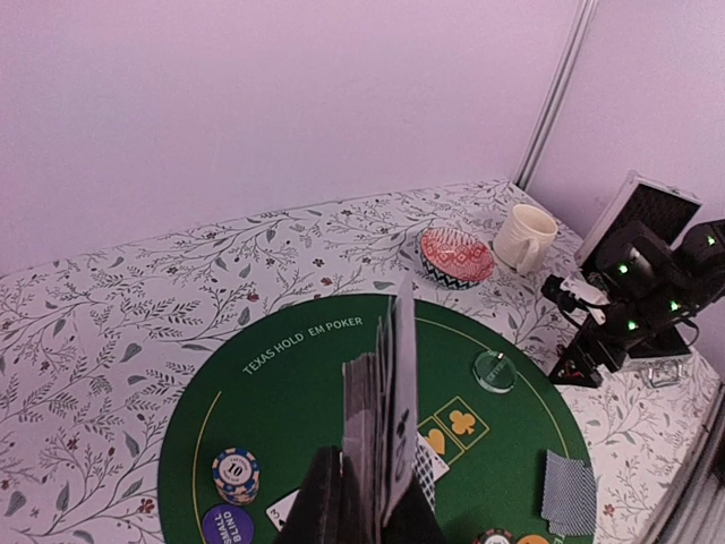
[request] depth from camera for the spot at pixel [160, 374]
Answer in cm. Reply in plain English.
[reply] In this image, the depth of the spot at pixel [160, 374] is roughly 38.0 cm.
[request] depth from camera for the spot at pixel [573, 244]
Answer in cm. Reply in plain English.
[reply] In this image, the depth of the spot at pixel [573, 244] is roughly 75.1 cm.
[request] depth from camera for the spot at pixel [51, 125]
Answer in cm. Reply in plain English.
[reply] In this image, the depth of the spot at pixel [51, 125] is roughly 35.1 cm.
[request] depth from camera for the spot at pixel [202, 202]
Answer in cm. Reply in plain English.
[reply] In this image, the depth of the spot at pixel [202, 202] is roughly 55.2 cm.
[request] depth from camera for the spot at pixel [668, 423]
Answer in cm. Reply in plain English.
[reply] In this image, the depth of the spot at pixel [668, 423] is roughly 43.1 cm.
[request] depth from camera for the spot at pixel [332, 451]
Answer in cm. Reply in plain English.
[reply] In this image, the depth of the spot at pixel [332, 451] is roughly 8.7 cm.
